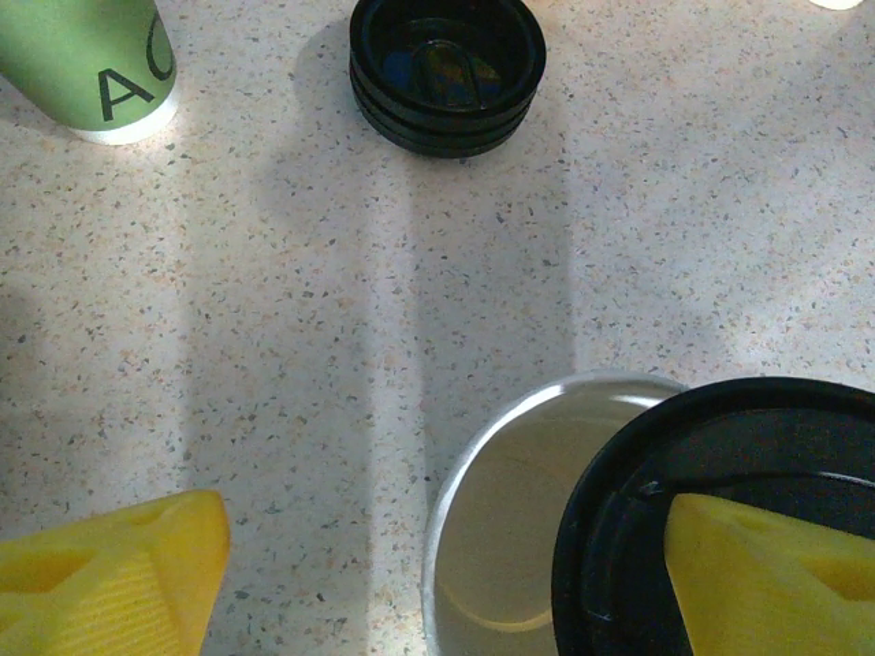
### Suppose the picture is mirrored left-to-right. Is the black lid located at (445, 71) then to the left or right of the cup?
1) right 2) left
2

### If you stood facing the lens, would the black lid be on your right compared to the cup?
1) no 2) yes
1

